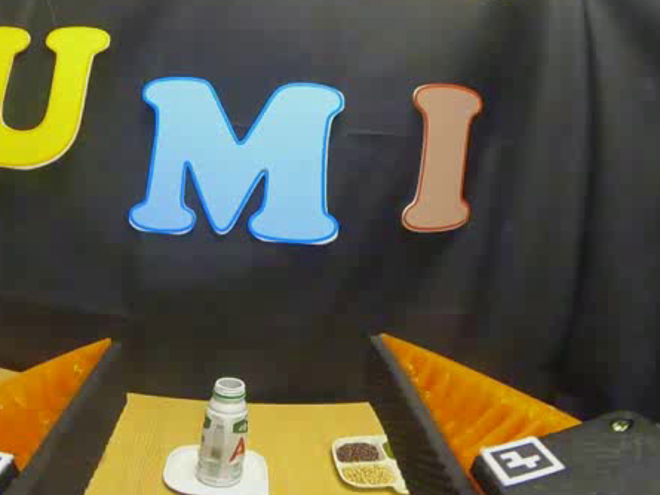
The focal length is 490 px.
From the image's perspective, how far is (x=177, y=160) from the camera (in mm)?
756

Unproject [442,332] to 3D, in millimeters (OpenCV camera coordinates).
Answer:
(215, 190, 900)

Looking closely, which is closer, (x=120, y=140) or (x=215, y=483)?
(x=215, y=483)

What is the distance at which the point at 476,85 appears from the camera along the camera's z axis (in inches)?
32.41

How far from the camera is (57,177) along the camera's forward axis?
0.725 m

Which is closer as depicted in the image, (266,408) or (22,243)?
(22,243)

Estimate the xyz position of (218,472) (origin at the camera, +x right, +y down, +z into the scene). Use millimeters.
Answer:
(-126, 344, 562)

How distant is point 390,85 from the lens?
2.614ft

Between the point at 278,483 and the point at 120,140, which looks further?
the point at 120,140

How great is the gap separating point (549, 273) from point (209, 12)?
817 mm

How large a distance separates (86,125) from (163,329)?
429mm

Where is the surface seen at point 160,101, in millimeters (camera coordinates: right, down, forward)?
(-278, -272, 732)

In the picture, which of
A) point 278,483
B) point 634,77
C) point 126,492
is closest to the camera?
point 126,492

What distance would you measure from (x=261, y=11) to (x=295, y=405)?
32.37 inches

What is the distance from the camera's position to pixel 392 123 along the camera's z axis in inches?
31.87

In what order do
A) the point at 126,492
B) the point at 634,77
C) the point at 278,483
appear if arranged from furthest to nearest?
1. the point at 634,77
2. the point at 278,483
3. the point at 126,492

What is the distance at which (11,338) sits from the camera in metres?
0.766

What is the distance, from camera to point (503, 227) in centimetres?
86.5

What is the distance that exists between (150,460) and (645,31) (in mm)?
1147

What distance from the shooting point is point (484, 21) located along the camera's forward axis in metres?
0.805

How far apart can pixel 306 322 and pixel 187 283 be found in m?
0.219

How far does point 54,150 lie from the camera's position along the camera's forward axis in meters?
0.715

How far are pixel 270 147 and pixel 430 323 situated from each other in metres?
0.470
